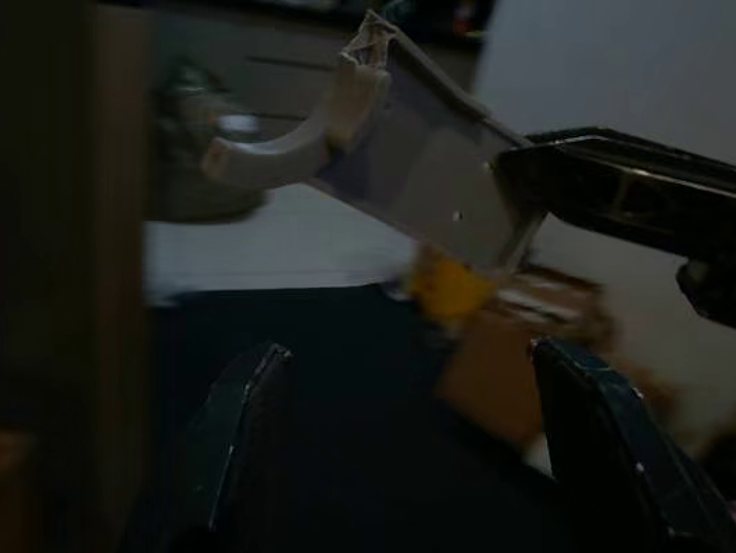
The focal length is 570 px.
**Question:** How much distance separates the camera from the spot at pixel (510, 211) (mm)? Return JSON.
**Answer:** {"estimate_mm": 217}

**Question:** Which of the spot at pixel (517, 217) and the spot at pixel (625, 175) is at the greater distance from the camera? Return JSON.
**Answer:** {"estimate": "spot at pixel (517, 217)"}

**Question:** I'm trying to figure out how much farther back the spot at pixel (417, 141) is than the spot at pixel (606, 406). Any idea (mm)? Return JSON.
**Answer:** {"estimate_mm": 110}

